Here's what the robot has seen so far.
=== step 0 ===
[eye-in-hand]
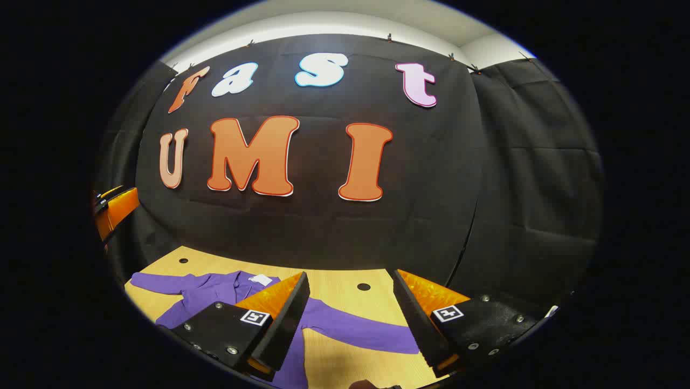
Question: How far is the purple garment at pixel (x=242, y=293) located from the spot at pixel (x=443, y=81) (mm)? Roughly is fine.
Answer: 1264

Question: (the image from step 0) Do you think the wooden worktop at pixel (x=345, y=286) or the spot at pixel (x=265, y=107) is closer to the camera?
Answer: spot at pixel (x=265, y=107)

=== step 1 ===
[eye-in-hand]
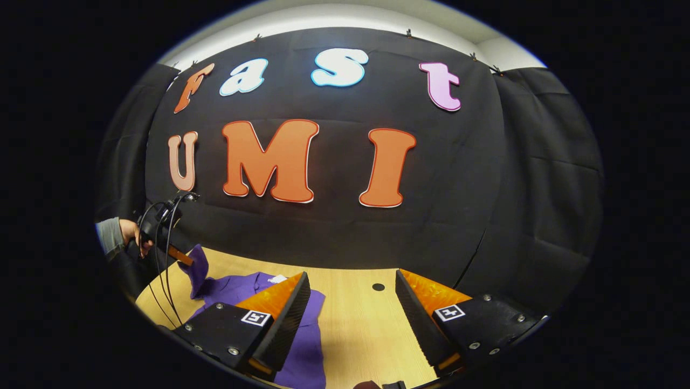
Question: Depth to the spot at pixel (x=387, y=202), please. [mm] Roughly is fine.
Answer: 598

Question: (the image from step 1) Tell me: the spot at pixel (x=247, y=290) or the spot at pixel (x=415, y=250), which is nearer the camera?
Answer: spot at pixel (x=247, y=290)

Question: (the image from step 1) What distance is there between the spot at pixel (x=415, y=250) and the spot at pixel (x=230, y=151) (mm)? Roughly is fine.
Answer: 856

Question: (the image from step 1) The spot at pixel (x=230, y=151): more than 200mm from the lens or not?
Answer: yep

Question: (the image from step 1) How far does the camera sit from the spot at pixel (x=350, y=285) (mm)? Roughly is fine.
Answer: 649

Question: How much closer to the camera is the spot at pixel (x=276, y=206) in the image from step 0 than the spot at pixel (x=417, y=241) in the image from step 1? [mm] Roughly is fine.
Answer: 99

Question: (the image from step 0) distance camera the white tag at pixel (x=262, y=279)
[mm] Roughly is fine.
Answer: 547

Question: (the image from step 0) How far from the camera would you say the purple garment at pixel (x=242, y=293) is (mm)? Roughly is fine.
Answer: 428

